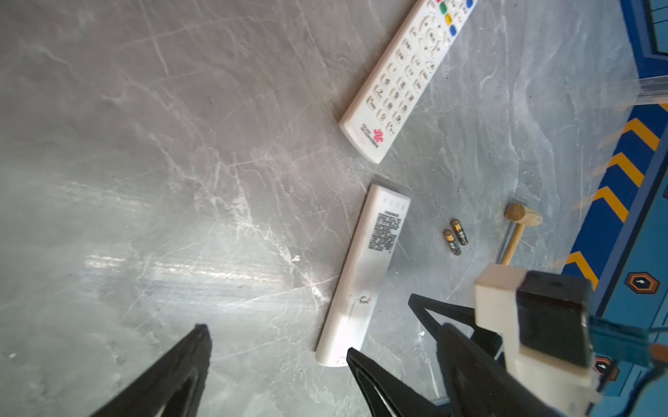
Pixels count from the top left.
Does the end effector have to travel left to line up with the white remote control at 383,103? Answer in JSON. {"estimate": false}
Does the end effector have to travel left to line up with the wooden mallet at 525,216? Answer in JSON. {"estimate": false}
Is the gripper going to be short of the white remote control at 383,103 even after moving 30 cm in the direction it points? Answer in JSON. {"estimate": false}
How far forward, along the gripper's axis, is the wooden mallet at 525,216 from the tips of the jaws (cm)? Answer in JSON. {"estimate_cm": 24.2}
